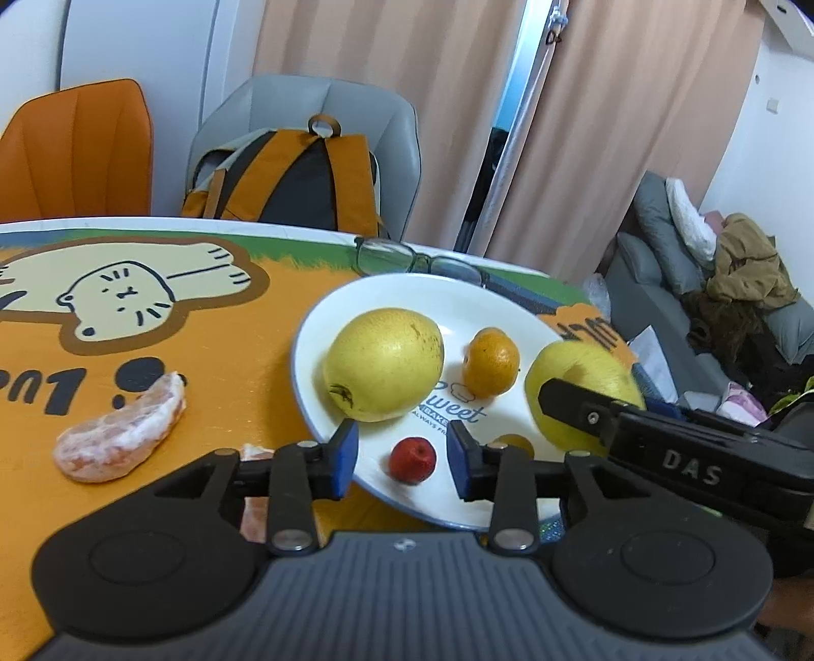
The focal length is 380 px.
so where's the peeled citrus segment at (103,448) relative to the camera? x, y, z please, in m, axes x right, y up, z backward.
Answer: (-0.148, -0.054, -0.137)
